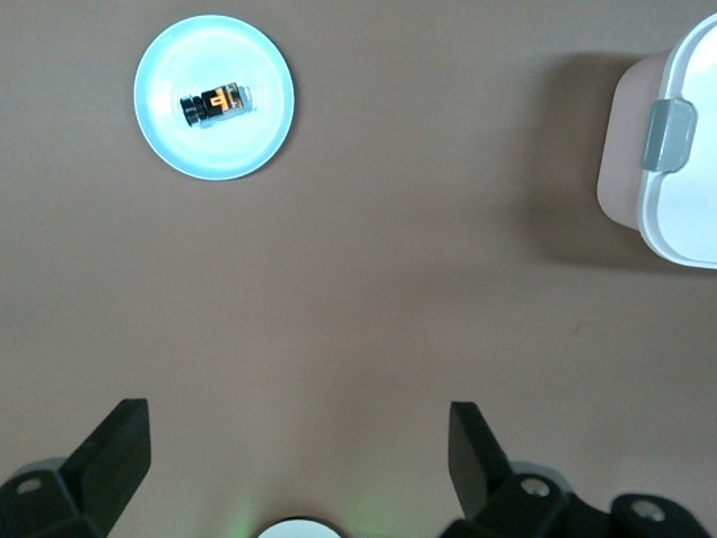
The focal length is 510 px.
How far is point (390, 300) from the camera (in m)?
0.651
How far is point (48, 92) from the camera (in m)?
0.602
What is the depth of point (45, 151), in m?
0.615
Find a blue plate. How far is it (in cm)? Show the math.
Position in the image: (205, 53)
Edge pixels: (214, 16), (214, 179)
Apparent span = 179 - 16 = 163 px
Actual span ≈ 18.4 cm
Depth = focal length × actual span / apparent span = 510 × 18.4 / 163 = 57.6 cm
